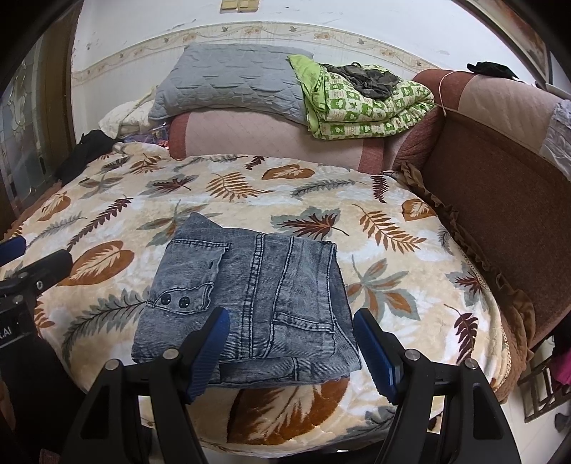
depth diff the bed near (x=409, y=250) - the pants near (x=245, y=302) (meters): 0.185
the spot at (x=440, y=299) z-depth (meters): 0.309
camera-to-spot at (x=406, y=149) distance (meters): 0.664
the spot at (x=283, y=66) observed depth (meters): 0.567
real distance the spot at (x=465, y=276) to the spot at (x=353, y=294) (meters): 0.291
